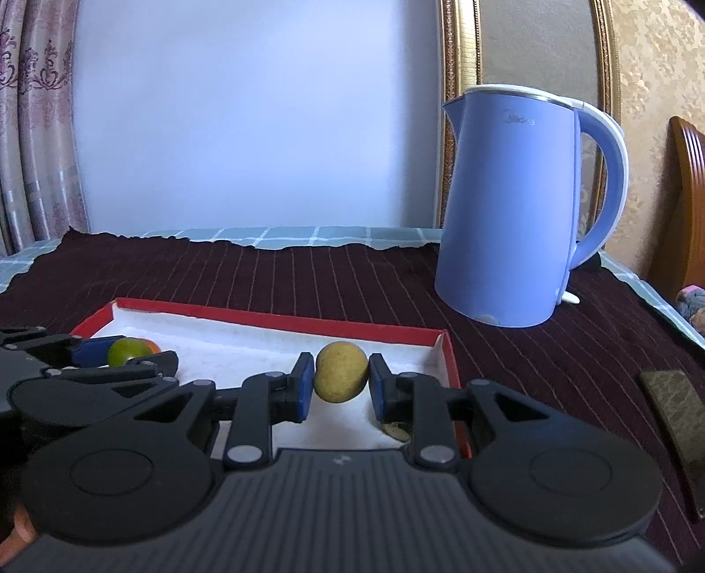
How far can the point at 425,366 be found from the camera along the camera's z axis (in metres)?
0.25

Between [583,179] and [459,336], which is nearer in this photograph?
[459,336]

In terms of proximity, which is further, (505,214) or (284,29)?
(284,29)

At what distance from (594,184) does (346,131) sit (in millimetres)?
588

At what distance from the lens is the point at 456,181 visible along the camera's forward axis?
316 millimetres

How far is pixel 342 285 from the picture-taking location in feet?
1.25

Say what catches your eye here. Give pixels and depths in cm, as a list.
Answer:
- cloth (309,273): 41.0 cm
- yellow fruit (342,371): 12.9 cm

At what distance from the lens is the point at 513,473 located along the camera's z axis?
46mm

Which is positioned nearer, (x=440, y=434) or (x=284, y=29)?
(x=440, y=434)

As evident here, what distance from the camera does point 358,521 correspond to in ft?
0.13

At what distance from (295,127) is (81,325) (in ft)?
2.15

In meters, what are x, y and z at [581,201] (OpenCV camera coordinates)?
(0.531, -0.172, 0.567)

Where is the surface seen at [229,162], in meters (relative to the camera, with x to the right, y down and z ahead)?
(-0.293, -0.311, 0.798)

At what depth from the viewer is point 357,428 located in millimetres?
199

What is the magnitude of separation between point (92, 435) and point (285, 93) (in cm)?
81.2

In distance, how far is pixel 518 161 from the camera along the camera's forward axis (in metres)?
0.25

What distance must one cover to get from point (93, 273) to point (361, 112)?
64.2 cm

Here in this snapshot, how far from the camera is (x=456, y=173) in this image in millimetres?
318
